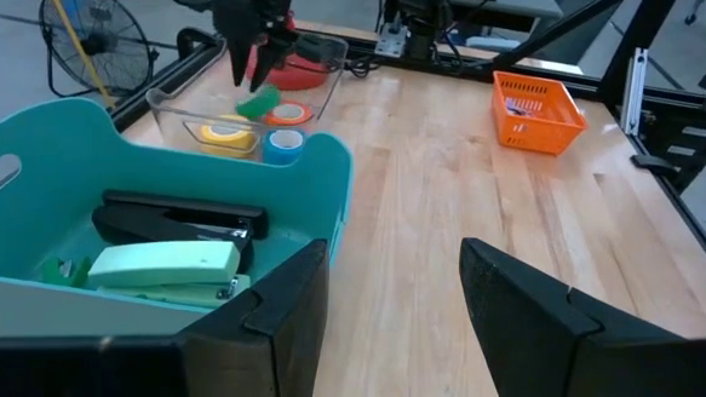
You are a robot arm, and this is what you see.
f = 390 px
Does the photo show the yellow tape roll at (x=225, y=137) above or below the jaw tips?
above
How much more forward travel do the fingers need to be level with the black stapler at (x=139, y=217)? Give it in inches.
8.8 inches
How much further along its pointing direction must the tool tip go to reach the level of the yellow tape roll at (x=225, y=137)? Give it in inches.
10.9 inches
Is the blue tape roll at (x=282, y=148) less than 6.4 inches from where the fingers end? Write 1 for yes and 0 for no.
0
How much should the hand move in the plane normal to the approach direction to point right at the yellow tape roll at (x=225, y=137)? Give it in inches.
5.5 inches left / 1.3 inches down
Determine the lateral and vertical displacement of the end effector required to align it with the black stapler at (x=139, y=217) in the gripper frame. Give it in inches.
8.1 inches left / 3.7 inches down
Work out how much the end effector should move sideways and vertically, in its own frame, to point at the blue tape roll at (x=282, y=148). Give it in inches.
3.9 inches left / 2.5 inches down
